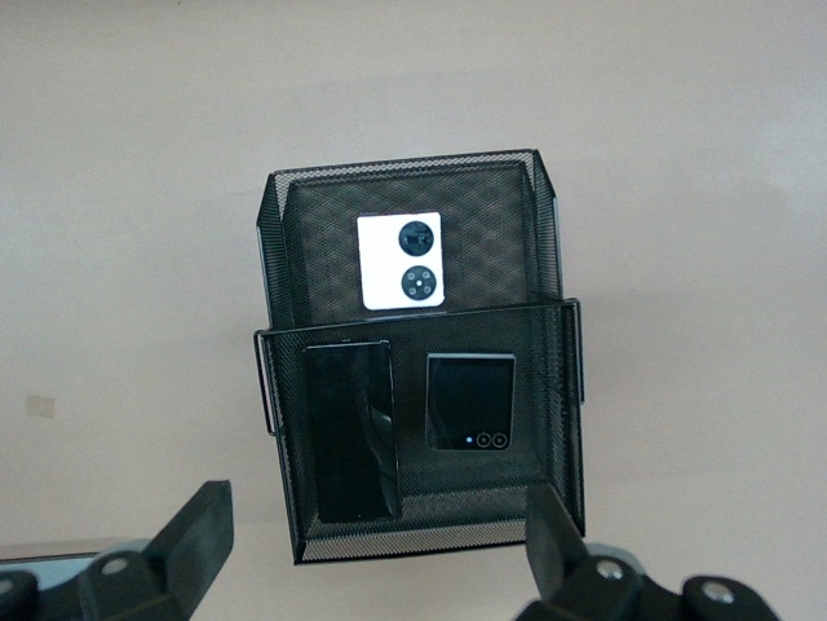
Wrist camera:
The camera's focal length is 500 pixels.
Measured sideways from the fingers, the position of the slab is 4.2cm to the left.
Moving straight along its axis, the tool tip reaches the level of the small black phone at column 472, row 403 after 24.6cm.
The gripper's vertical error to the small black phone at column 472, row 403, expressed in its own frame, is 4.4cm down.
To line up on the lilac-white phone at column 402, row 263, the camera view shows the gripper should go up.
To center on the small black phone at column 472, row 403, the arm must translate right.
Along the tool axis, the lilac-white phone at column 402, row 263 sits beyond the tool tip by 30.1cm.
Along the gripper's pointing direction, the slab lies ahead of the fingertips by 24.7cm.
